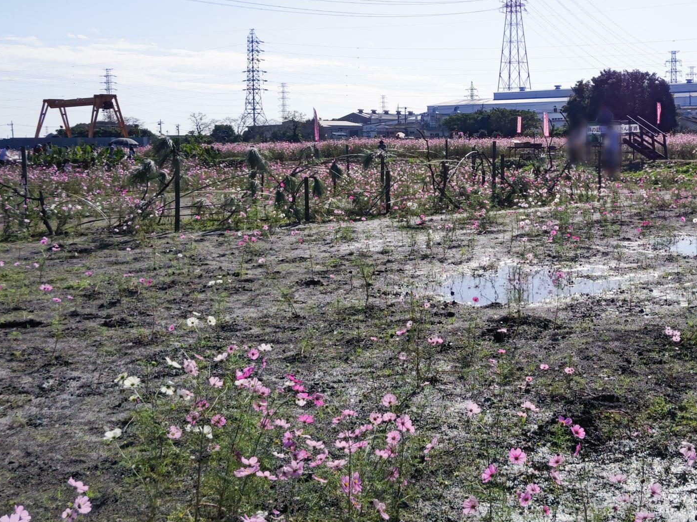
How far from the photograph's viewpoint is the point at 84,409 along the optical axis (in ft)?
13.8

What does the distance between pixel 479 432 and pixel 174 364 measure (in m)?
1.54

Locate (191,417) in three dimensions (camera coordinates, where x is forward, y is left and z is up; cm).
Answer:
(276, 56, -56)

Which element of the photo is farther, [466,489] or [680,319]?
[680,319]

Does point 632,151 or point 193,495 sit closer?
point 193,495

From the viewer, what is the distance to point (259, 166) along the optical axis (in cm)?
1124

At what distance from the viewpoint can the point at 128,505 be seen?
10.2 ft

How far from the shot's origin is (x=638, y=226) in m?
10.9

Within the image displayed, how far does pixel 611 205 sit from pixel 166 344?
10049mm

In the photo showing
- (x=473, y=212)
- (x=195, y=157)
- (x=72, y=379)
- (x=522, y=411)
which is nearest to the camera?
(x=522, y=411)

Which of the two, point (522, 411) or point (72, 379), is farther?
point (72, 379)

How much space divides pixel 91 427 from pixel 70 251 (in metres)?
6.08

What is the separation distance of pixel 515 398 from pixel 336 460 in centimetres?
141

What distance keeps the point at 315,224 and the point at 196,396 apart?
8975 mm

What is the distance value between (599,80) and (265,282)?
1587 inches

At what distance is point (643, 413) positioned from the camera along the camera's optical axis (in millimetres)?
3821

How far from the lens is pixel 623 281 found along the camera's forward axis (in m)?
7.04

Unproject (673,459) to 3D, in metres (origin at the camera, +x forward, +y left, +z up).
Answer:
(3.32, -1.46, -0.90)

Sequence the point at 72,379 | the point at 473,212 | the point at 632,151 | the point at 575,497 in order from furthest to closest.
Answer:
1. the point at 632,151
2. the point at 473,212
3. the point at 72,379
4. the point at 575,497

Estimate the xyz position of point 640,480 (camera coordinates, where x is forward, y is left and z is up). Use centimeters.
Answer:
(314, -124, -93)

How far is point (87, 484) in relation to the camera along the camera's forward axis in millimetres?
3301

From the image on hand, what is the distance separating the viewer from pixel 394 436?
266 cm

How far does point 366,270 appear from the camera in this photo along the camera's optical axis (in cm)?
765
